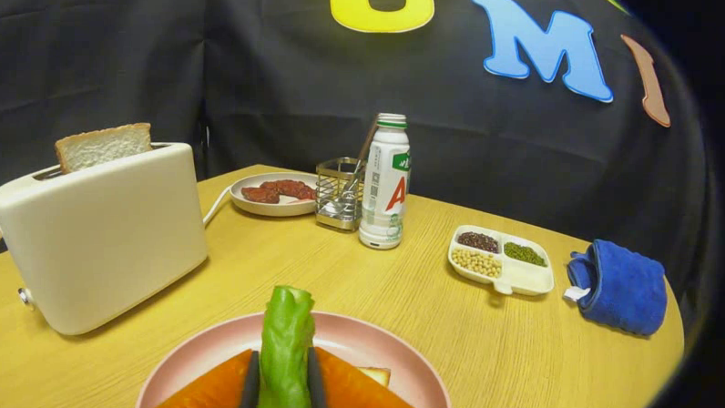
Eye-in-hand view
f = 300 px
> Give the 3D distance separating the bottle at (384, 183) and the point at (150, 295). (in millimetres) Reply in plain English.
I'd say 315 millimeters.
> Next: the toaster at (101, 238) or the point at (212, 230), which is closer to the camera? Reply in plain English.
That's the toaster at (101, 238).
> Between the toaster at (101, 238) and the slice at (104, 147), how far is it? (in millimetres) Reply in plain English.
Straight line: 98 millimeters.
